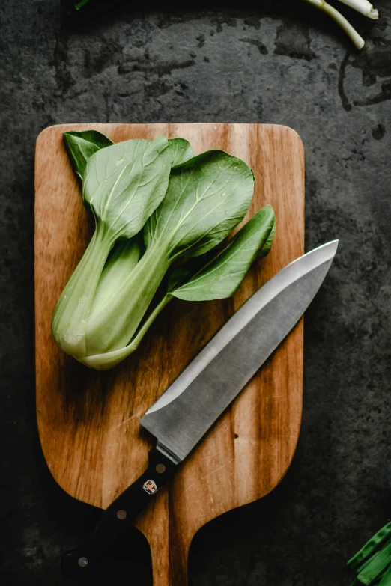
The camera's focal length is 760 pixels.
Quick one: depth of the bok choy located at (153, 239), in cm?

I'd estimate 56.2 cm.

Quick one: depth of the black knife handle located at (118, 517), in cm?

I'd estimate 56.3 cm.

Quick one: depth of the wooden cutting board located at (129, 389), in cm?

I'd estimate 58.4 cm.

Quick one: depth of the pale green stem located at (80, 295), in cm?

I'd estimate 54.4 cm.

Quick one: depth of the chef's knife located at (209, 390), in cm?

I'd estimate 57.3 cm.

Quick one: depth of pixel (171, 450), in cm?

I'd estimate 57.2 cm.

